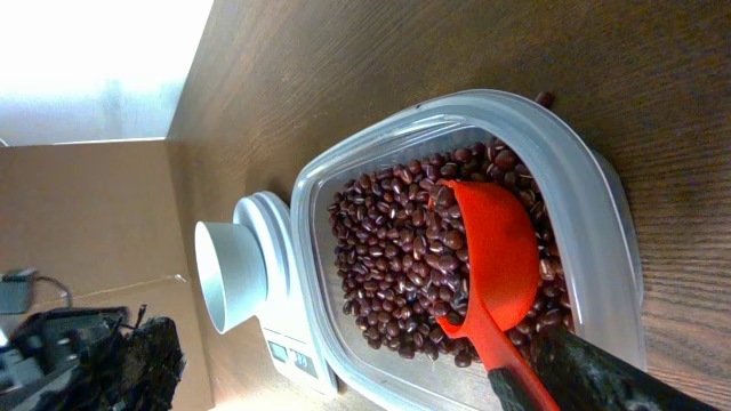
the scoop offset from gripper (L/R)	right: 4.5 cm
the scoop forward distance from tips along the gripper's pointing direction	3.6 cm
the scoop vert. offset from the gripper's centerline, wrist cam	up: 1.4 cm
